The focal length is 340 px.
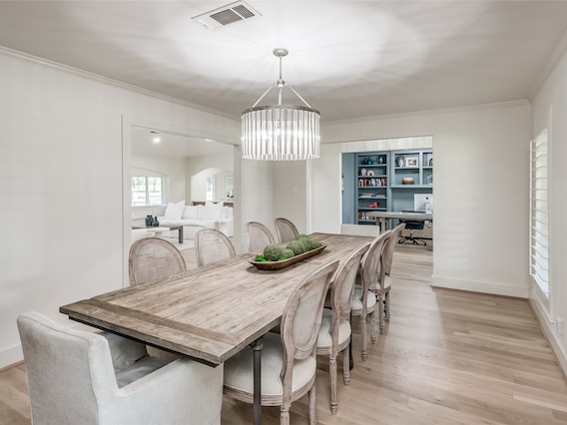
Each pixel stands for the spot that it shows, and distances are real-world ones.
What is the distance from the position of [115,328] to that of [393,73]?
286 centimetres

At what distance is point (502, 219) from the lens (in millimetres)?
4089

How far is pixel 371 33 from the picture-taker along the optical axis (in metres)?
2.21

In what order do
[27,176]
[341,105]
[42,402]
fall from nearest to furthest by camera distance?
[42,402] → [27,176] → [341,105]

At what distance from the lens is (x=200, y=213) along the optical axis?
9199 millimetres

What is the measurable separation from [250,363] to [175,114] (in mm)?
3181

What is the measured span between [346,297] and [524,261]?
3.19 m

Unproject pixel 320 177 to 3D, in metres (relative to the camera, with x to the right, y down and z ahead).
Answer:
(0.81, -0.76, 7.15)

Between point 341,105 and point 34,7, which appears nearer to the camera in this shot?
point 34,7

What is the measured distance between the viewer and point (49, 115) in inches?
113

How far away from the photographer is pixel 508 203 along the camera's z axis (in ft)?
13.3

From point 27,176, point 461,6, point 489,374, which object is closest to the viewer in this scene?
point 461,6

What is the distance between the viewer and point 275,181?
5776mm

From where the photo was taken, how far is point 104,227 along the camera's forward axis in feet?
10.8

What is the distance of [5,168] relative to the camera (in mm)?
2629

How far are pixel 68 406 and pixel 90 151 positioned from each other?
2586 millimetres

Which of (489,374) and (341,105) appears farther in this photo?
(341,105)

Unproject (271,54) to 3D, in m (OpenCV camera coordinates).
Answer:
(-0.09, -1.21, 2.58)

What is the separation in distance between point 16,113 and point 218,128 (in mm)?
2276

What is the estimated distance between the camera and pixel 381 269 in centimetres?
301

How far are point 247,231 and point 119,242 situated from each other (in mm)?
1271

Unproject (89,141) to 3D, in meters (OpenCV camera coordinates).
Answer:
(-1.78, -0.66, 3.15)

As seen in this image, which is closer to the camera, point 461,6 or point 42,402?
point 42,402
